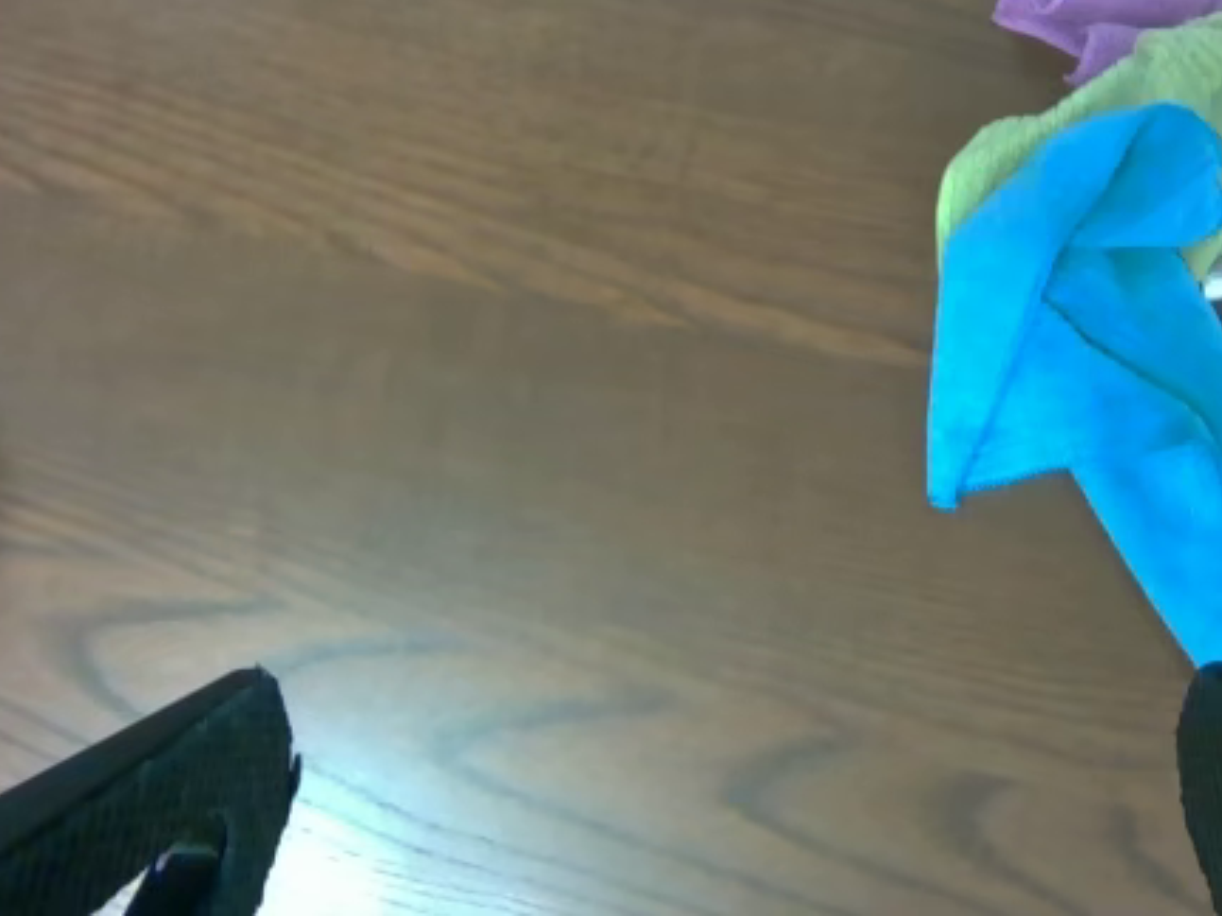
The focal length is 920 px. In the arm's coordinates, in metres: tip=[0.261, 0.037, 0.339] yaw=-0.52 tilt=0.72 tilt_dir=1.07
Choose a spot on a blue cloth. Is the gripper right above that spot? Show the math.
Blue cloth: pixel (1112, 364)
Spot straight below the gripper: (736, 693)
Gap right in the picture: about 0.174 m
Gap up in the picture: about 0.147 m
Picture right, in the arm's axes = (cos(yaw), sin(yaw)) = (cos(-0.52), sin(-0.52)) = (0.868, -0.497)
Picture up, in the arm's axes = (-sin(yaw), cos(yaw)) = (0.497, 0.868)
Move = gap right * picture right + gap up * picture up = 0.174 * (0.868, -0.497) + 0.147 * (0.497, 0.868) = (0.224, 0.041) m
Goal = tip + move = (0.261, 0.037) + (0.224, 0.041) = (0.485, 0.078) m
Distance to move = sqrt(0.224^2 + 0.041^2) = 0.228 m
Lined up (within 0.02 m)? 0.228 >= 0.02, so no
